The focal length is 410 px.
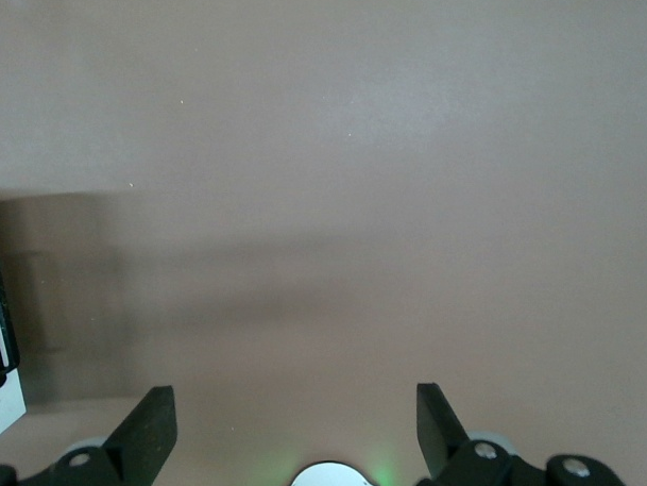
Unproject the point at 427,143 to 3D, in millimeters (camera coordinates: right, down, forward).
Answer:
(153, -147, 605)

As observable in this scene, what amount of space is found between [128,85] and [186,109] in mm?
94

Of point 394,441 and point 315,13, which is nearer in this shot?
point 315,13

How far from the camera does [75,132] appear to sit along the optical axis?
2.056 feet

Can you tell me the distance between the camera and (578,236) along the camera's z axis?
62.1cm

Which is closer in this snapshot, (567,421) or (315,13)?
(315,13)

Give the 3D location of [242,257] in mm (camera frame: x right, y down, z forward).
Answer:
(-128, 23, 652)

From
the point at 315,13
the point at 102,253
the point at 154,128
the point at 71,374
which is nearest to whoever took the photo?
the point at 315,13

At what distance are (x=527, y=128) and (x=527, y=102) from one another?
0.036 meters

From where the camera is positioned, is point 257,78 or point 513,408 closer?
point 257,78

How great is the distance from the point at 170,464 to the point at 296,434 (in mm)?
238

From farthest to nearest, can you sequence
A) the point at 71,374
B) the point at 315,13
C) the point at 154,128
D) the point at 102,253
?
the point at 71,374 → the point at 102,253 → the point at 154,128 → the point at 315,13

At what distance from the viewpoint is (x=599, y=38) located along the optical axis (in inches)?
22.33

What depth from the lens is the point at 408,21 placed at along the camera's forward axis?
0.575 metres

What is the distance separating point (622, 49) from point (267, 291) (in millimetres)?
623

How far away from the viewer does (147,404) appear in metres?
0.132

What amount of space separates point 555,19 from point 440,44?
0.524 ft

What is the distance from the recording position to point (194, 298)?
66.8cm

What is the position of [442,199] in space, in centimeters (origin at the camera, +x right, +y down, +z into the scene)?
(17.9, -6.6, 62.0)

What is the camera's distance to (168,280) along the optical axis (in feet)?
2.179

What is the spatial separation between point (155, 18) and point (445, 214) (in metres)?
0.515

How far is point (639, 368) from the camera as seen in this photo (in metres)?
0.656

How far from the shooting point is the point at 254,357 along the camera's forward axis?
0.683 m
